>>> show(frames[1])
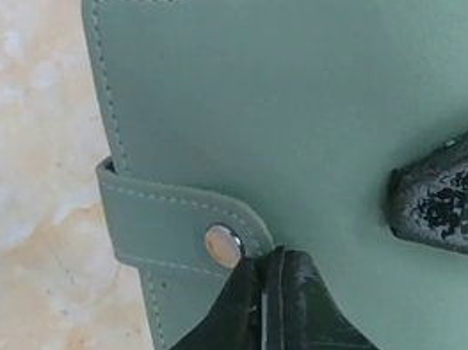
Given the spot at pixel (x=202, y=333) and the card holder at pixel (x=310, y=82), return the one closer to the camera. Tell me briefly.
the spot at pixel (x=202, y=333)
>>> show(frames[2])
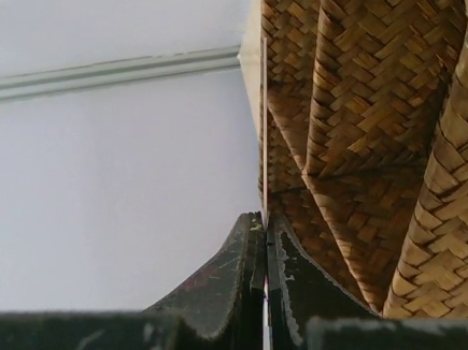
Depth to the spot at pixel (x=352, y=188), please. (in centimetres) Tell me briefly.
25.3 cm, roughly.
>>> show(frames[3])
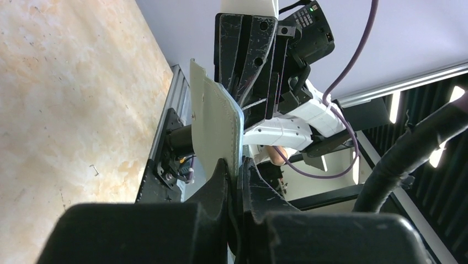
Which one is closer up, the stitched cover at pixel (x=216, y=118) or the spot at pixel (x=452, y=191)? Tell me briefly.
The stitched cover at pixel (x=216, y=118) is nearer the lens.
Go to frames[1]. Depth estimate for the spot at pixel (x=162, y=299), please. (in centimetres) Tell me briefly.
The spot at pixel (x=162, y=299) sits about 16.7 cm away.
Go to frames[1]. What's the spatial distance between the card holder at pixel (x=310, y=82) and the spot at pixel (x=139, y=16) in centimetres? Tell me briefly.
roughly 3.3 cm
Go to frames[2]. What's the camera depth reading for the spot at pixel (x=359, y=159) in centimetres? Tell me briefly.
The spot at pixel (x=359, y=159) sits about 25.8 cm away.
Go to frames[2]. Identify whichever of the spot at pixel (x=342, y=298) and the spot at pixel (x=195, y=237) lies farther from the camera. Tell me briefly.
The spot at pixel (x=195, y=237), I'd say.
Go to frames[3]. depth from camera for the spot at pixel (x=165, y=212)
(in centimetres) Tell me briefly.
Roughly 3.4 cm from the viewpoint.
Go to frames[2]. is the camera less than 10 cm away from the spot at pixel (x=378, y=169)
No.
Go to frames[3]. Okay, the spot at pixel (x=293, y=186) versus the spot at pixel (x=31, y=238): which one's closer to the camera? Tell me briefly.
It looks like the spot at pixel (x=31, y=238) is nearer.
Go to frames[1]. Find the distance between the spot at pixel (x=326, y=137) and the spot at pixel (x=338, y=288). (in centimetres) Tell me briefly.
It's about 3.2 cm.
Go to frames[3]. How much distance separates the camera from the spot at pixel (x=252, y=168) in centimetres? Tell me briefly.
Close to 13.0 cm.
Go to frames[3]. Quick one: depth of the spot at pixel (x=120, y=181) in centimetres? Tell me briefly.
That's 32.9 cm.
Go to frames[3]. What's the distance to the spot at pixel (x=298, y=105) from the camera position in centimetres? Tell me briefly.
It's roughly 39.8 cm from the lens.
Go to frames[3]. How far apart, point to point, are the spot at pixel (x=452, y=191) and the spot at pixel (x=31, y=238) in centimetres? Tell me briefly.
Straight line: 427.4 cm.
